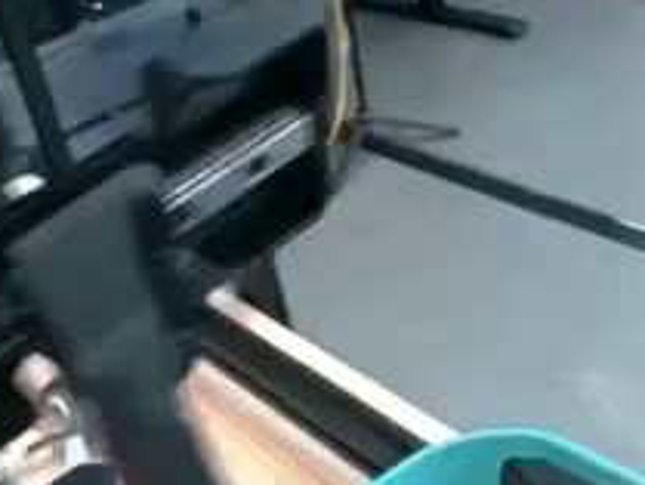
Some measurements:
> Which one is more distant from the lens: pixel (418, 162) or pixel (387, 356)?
pixel (418, 162)
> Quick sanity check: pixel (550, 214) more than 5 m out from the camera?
No
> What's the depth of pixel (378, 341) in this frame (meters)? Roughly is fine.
2.0
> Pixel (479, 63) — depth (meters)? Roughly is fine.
3.0
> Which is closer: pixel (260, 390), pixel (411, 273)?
pixel (260, 390)
